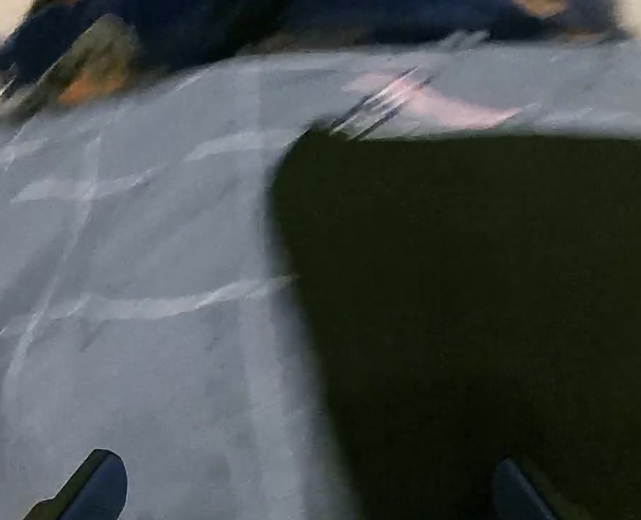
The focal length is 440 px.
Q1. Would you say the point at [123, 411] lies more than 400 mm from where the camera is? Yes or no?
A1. no

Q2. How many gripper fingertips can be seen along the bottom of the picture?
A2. Two gripper fingertips can be seen.

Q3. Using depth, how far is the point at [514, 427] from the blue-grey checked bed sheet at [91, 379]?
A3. 198 mm

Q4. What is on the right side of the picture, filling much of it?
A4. It is a large, very dark greenish-black item that looks like a piece of fabric.

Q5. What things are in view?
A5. In view are a grey-blue cloth with pale lines, a large very dark item that looks like fabric, a blurry dark blue and orange-brown area at the top, and two gripper tips.

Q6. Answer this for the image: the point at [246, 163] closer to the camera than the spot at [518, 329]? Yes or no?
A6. no

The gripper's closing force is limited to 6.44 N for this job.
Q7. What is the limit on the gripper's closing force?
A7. The closing force is limited to 6.44 N.

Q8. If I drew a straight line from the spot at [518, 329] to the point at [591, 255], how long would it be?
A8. 69 mm

